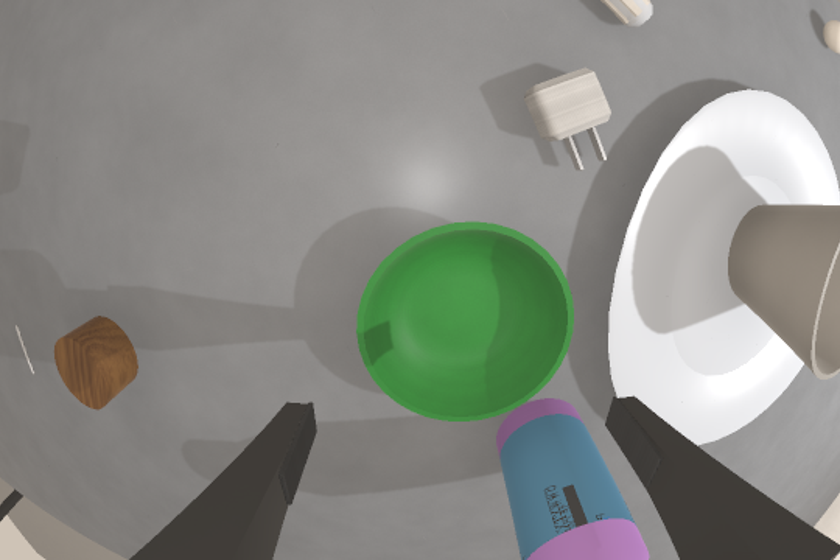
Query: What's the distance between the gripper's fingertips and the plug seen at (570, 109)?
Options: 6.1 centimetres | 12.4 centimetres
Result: 12.4 centimetres
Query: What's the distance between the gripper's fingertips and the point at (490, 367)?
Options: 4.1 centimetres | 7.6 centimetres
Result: 7.6 centimetres
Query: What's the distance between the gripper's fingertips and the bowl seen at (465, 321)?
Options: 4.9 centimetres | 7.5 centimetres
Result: 7.5 centimetres
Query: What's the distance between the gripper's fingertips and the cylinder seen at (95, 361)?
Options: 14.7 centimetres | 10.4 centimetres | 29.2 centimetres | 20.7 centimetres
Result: 20.7 centimetres
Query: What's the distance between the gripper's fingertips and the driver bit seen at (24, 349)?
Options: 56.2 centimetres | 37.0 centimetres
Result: 37.0 centimetres
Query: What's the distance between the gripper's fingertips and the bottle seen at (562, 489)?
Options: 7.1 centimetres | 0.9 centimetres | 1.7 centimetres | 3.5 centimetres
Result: 7.1 centimetres
